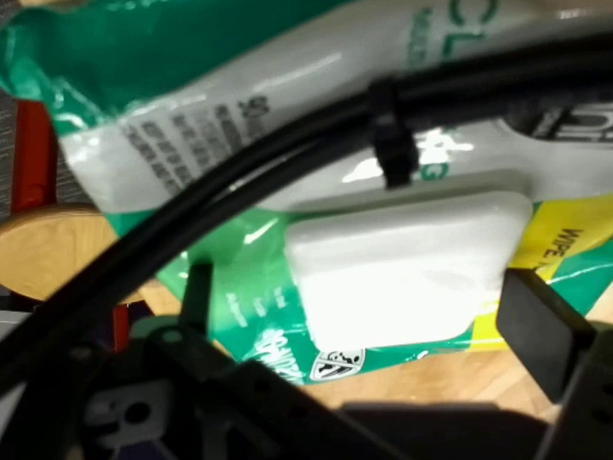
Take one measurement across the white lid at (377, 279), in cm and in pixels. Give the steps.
Actual size ≈ 5.9 cm
Edges: (298, 291), (510, 259)
Size in the image = √((510 − 298)² + (291 − 259)²) = 214 px
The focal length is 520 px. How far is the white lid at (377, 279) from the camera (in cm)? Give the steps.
Depth = focal length × actual size ÷ size in the image = 520 × 5.9 ÷ 214 = 14.3 cm
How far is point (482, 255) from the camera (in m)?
0.137
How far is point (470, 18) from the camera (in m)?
0.083
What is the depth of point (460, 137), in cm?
10.3
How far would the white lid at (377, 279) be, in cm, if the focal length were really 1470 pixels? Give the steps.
Depth = focal length × actual size ÷ size in the image = 1470 × 5.9 ÷ 214 = 40.5 cm
